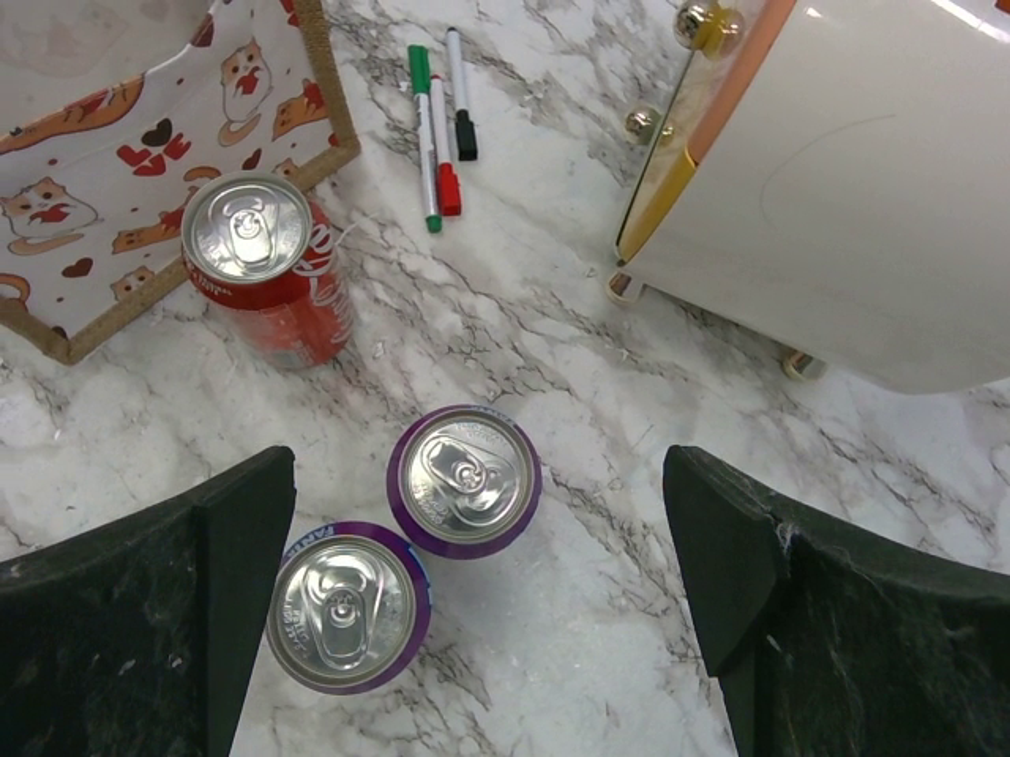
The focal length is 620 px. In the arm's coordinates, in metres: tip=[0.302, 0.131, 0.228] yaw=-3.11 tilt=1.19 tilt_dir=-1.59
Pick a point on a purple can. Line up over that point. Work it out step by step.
Purple can: at (464, 481)
Spot straight below the gripper: (457, 503)
Offset right in the image ≈ 0.002 m
Offset up in the image ≈ 0.009 m
Image right, in the arm's axes = (cos(yaw), sin(yaw)) = (cos(-3.11), sin(-3.11)) = (-1.000, -0.032)
Image up, in the arm's axes = (-sin(yaw), cos(yaw)) = (0.032, -1.000)
Move = offset right · image right + offset up · image up = 0.002 · (-1.000, -0.032) + 0.009 · (0.032, -1.000) = (-0.002, -0.009) m
Target = tip + move = (0.302, 0.131) + (-0.002, -0.009) = (0.300, 0.122) m
Distance to move = √((-0.002)² + (-0.009)²) = 0.009 m
Lined up already (within 0.02 m)? 0.009 < 0.02, so yes
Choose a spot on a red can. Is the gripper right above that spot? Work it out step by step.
Red can: at (258, 243)
Spot straight below the gripper: (457, 503)
Offset right in the image ≈ -0.087 m
Offset up in the image ≈ 0.109 m
Image right, in the arm's axes = (cos(yaw), sin(yaw)) = (cos(-3.11), sin(-3.11)) = (-1.000, -0.032)
Image up, in the arm's axes = (-sin(yaw), cos(yaw)) = (0.032, -1.000)
Move = offset right · image right + offset up · image up = -0.087 · (-1.000, -0.032) + 0.109 · (0.032, -1.000) = (0.090, -0.106) m
Target = tip + move = (0.302, 0.131) + (0.090, -0.106) = (0.392, 0.025) m
Distance to move = √(0.090² + (-0.106)²) = 0.139 m
Lined up (within 0.02 m)? 0.139 ≥ 0.02, so no
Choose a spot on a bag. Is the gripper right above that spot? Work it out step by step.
Bag: at (100, 177)
Spot straight below the gripper: (457, 503)
Offset right in the image ≈ -0.158 m
Offset up in the image ≈ 0.140 m
Image right, in the arm's axes = (cos(yaw), sin(yaw)) = (cos(-3.11), sin(-3.11)) = (-1.000, -0.032)
Image up, in the arm's axes = (-sin(yaw), cos(yaw)) = (0.032, -1.000)
Move = offset right · image right + offset up · image up = -0.158 · (-1.000, -0.032) + 0.140 · (0.032, -1.000) = (0.162, -0.135) m
Target = tip + move = (0.302, 0.131) + (0.162, -0.135) = (0.464, -0.004) m
Distance to move = √(0.162² + (-0.135)²) = 0.211 m
Lined up (within 0.02 m)? 0.211 ≥ 0.02, so no
